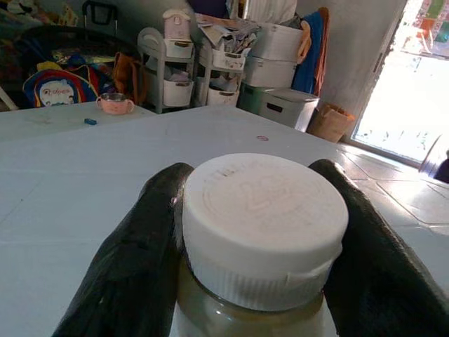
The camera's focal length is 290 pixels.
the white round cap at (265, 220) real width: 3.5 centimeters.
